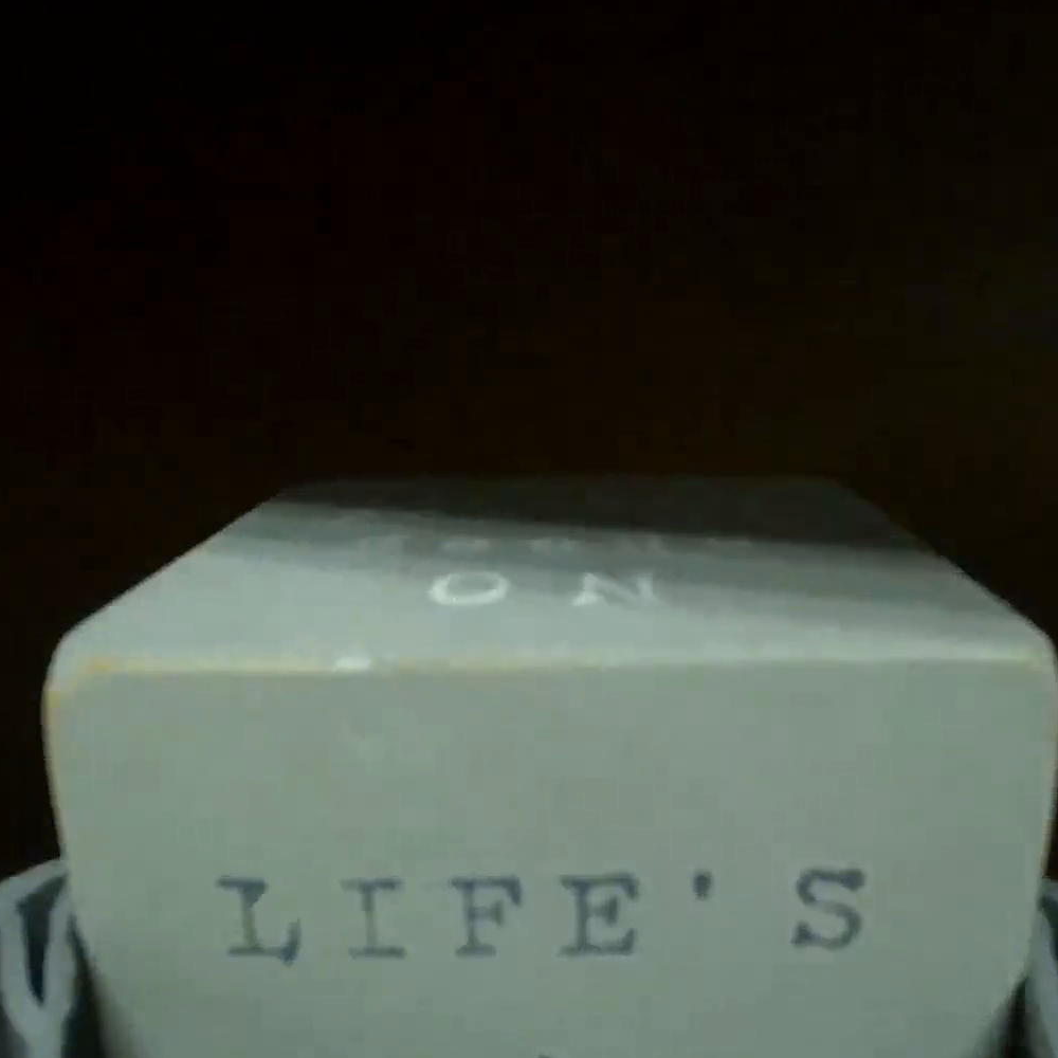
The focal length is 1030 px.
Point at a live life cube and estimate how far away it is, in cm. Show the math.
Pixel: (553, 855)
Edges: (84, 936), (1031, 928)
Apparent span = sqrt((1031 - 84)^2 + (936 - 928)^2) = 947 px
True span: about 7.9 cm
Distance = focal length * true span / apparent span = 1030 * 7.9 / 947 = 8.6 cm
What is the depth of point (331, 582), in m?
0.094
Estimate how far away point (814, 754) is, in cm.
7.8
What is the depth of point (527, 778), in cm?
7.9
